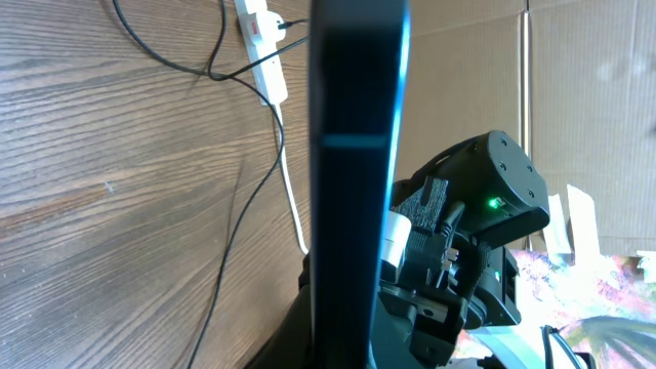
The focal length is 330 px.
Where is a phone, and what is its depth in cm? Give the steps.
Location: (358, 154)
Edge pixels: (310, 183), (390, 185)
Size in the image = √((390 − 310)² + (185 − 183)²) = 80 px
Physical size ≈ 1.1 cm
Depth = focal length × physical size ÷ size in the image = 330 × 1.1 ÷ 80 = 4.5 cm
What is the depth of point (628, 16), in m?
0.689
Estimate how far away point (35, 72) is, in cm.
31.3
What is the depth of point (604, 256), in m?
0.842
